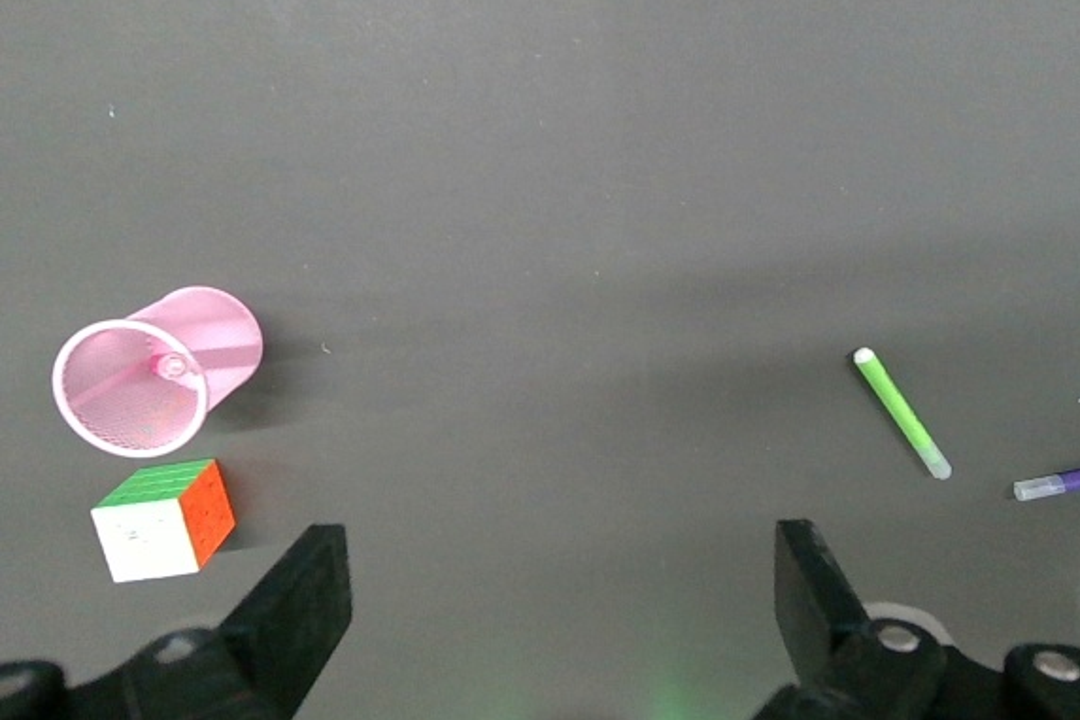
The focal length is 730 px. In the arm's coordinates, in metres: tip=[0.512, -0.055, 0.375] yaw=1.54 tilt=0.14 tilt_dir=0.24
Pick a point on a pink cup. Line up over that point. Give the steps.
Pink cup: pixel (118, 397)
Going straight down, the gripper lands at: (575, 262)
Error right in the picture ≈ -0.302 m
Error up in the picture ≈ -0.070 m
Picture right, in the arm's axes = (cos(yaw), sin(yaw)) = (cos(1.54), sin(1.54)) = (0.031, 1.000)
Picture up, in the arm's axes = (-sin(yaw), cos(yaw)) = (-1.000, 0.031)
Move = error right × picture right + error up × picture up = -0.302 × (0.031, 1.000) + (-0.070) × (-1.000, 0.031) = (0.061, -0.304) m
Goal = tip + move = (0.512, -0.055) + (0.061, -0.304) = (0.573, -0.359) m
Length of the move = √(0.061² + (-0.304)²) = 0.310 m
Already lined up (within 0.02 m)? 0.310 ≥ 0.02, so no
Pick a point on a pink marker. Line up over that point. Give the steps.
Pink marker: pixel (176, 367)
Going straight down, the gripper lands at: (575, 262)
Error right in the picture ≈ -0.238 m
Error up in the picture ≈ -0.037 m
Picture right, in the arm's axes = (cos(yaw), sin(yaw)) = (cos(1.54), sin(1.54)) = (0.031, 1.000)
Picture up, in the arm's axes = (-sin(yaw), cos(yaw)) = (-1.000, 0.031)
Move = error right × picture right + error up × picture up = -0.238 × (0.031, 1.000) + (-0.037) × (-1.000, 0.031) = (0.030, -0.239) m
Goal = tip + move = (0.512, -0.055) + (0.030, -0.239) = (0.542, -0.294) m
Length of the move = √(0.030² + (-0.239)²) = 0.241 m
Already lined up (within 0.02 m)? 0.241 ≥ 0.02, so no
